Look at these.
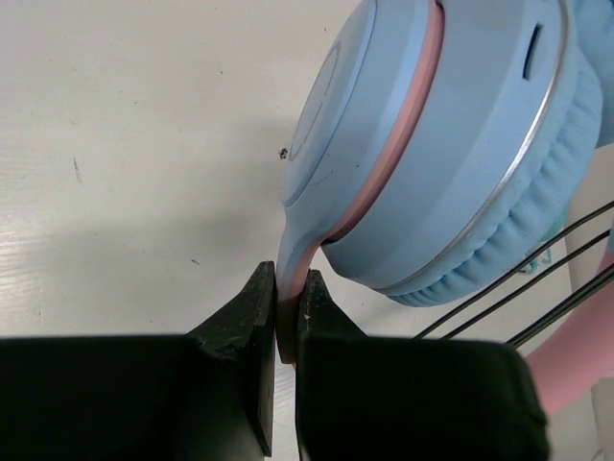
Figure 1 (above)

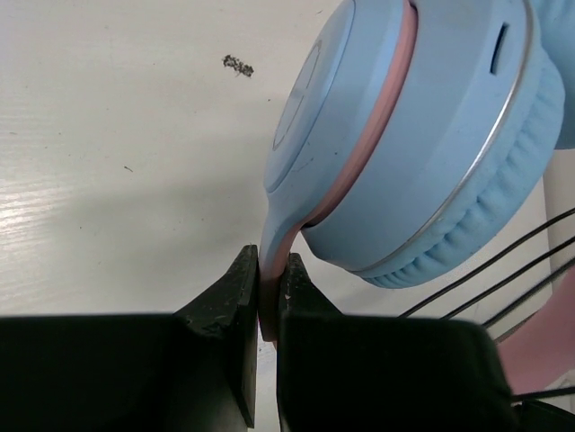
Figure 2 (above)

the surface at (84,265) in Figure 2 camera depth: 24.5cm
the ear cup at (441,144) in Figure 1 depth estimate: 7.5cm
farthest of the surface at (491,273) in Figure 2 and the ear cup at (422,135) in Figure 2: The surface at (491,273) in Figure 2
